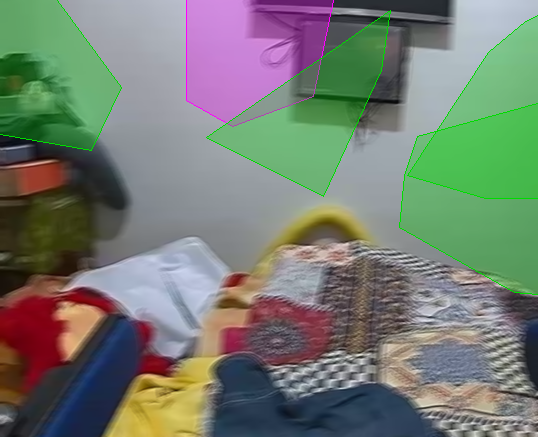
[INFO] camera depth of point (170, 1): 168.9 cm.
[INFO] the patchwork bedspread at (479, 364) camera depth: 61.3 cm.
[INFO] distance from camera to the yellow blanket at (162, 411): 57.1 cm.
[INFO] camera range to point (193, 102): 177.4 cm.
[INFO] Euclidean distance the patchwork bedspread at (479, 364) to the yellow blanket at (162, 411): 46.3 cm.
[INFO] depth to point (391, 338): 73.9 cm.
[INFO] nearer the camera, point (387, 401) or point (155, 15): Point (387, 401).
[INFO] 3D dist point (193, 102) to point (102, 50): 49.4 cm.
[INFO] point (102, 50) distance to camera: 178.5 cm.
